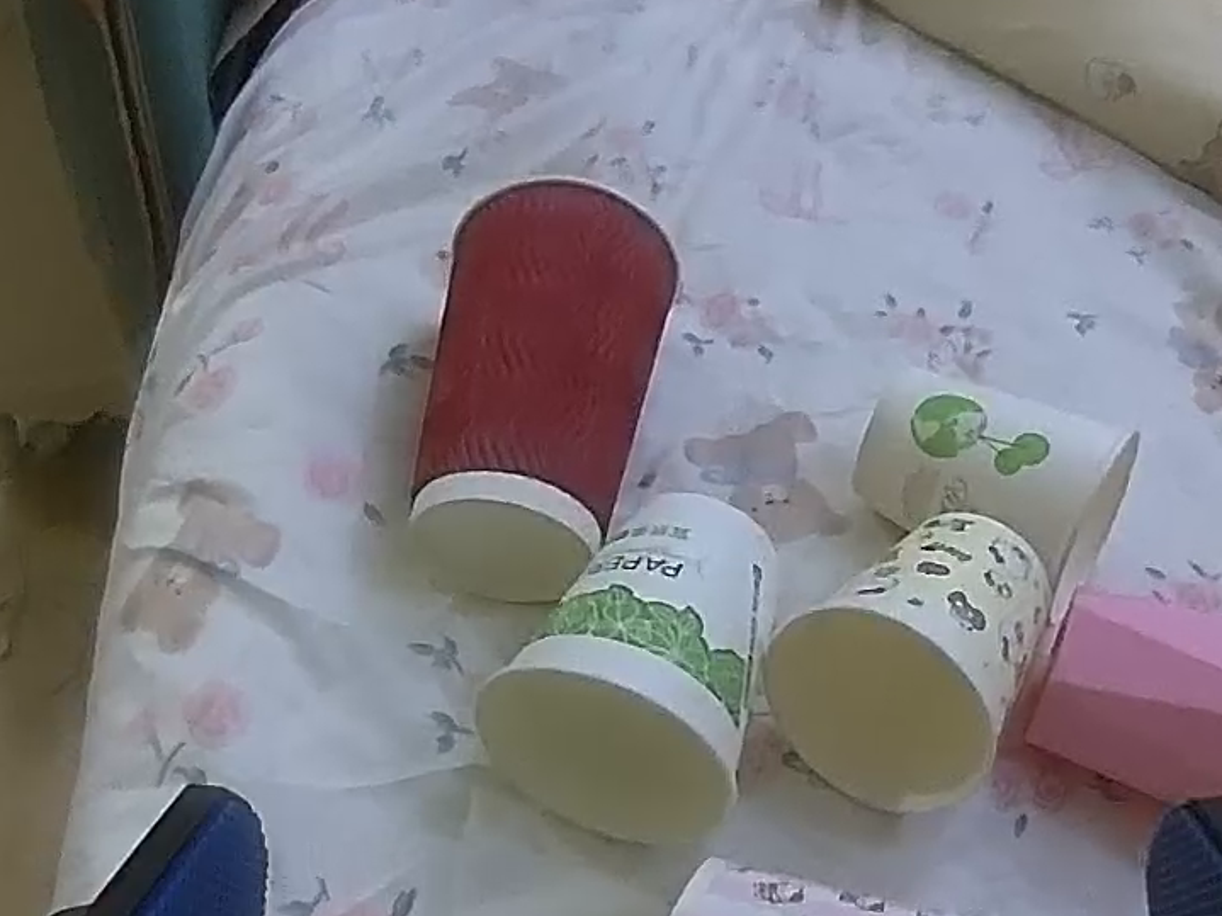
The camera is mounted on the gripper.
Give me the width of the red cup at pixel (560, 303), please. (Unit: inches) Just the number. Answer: 2.7
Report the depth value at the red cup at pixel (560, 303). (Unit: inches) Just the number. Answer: 13.3
